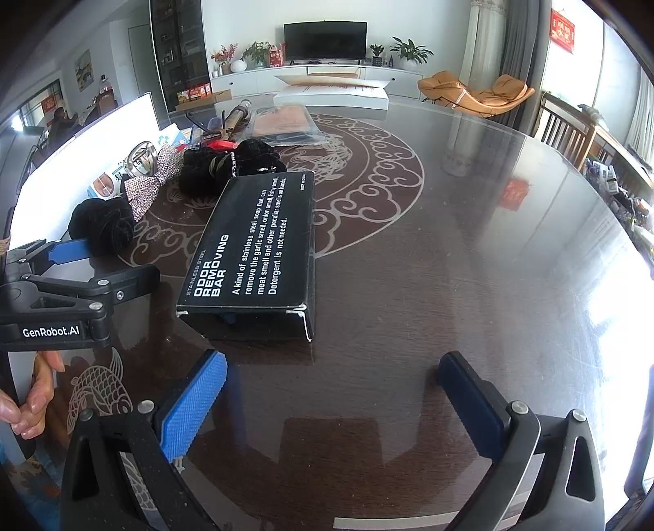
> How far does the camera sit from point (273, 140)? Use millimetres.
244 mm
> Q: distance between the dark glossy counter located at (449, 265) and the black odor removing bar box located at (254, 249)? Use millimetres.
118 mm
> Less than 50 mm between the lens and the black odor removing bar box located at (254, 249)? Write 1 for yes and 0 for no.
0
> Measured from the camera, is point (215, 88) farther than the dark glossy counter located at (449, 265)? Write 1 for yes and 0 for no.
1
